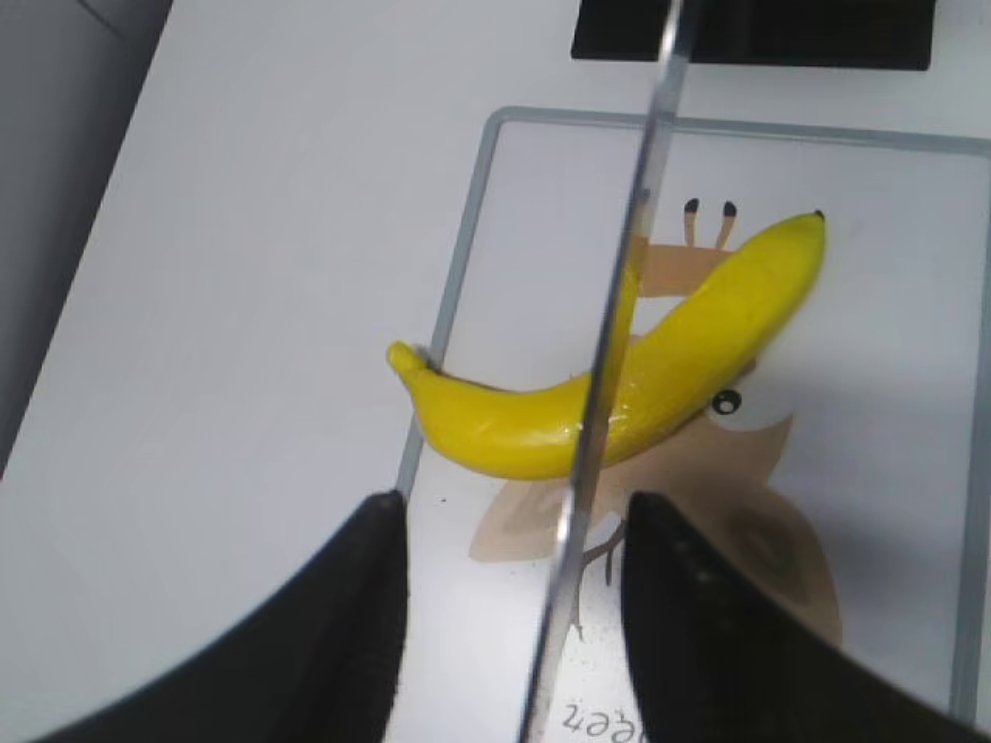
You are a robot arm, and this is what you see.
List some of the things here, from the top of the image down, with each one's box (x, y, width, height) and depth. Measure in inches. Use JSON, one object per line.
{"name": "black plastic object", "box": [571, 0, 364, 70], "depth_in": 13.1}
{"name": "white tray", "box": [390, 108, 601, 635], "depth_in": 11.4}
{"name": "yellow banana", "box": [389, 212, 436, 268], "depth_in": 10.9}

